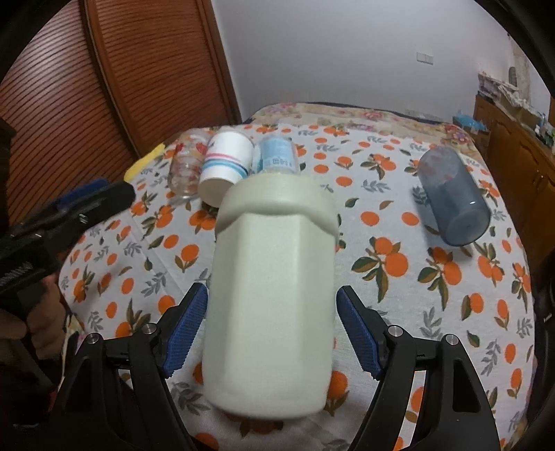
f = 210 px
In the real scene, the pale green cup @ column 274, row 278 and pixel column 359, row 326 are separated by 4.6cm, point to point.
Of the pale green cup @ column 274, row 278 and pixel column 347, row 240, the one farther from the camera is pixel column 347, row 240.
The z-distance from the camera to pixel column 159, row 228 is 25.2cm.
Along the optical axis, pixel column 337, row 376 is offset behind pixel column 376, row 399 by 7.9cm.
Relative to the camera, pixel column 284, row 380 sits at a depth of 7.4cm.
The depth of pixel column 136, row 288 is 19.5cm.
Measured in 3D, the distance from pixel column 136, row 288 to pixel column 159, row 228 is 8.7cm.
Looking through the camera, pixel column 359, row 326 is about 8.1cm away.
